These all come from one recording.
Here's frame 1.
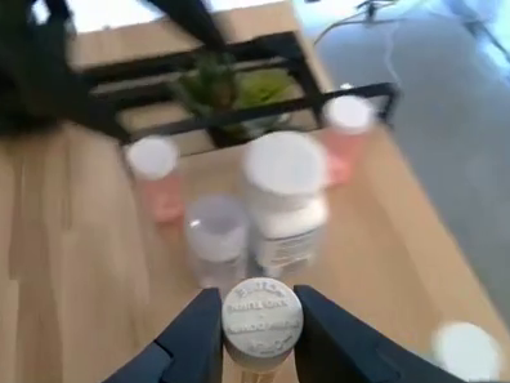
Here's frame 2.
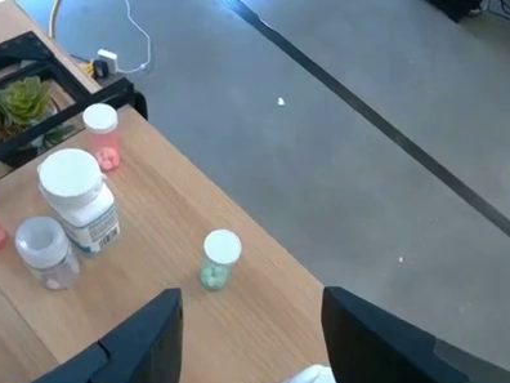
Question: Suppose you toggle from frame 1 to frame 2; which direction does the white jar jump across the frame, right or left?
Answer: Left

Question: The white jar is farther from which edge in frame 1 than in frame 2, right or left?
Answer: Left

